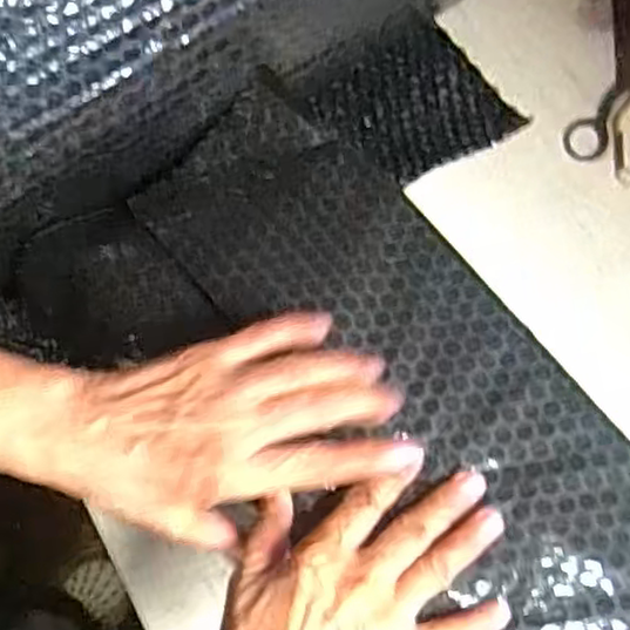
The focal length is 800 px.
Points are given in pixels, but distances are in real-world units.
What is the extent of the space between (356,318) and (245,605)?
0.162 m

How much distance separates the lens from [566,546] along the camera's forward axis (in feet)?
1.300

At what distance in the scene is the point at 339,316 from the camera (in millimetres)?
433

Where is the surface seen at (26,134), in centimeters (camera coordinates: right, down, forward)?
(-14.9, -9.2, 41.6)

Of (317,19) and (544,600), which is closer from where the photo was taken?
(544,600)

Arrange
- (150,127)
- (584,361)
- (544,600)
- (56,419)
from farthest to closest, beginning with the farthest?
(584,361)
(150,127)
(544,600)
(56,419)

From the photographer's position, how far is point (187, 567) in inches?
20.23

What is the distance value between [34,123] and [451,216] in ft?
0.976

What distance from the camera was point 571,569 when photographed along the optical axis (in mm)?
392

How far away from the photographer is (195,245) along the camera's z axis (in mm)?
450

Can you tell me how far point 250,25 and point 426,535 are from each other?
287 mm

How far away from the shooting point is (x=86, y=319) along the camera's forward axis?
431 millimetres

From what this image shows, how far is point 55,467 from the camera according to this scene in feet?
1.136

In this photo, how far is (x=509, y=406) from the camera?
0.426m

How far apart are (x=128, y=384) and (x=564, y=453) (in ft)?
0.746

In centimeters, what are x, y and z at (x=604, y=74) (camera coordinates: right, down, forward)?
(22.9, -18.8, 65.8)

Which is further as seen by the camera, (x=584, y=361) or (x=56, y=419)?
(x=584, y=361)

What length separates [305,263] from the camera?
1.447 feet

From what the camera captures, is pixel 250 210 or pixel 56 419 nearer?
pixel 56 419

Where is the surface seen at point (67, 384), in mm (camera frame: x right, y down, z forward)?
(-111, 31, 353)

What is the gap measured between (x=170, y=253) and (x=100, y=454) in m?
0.140

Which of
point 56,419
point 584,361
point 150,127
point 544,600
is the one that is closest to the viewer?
point 56,419

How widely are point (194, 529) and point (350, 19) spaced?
1.024 ft
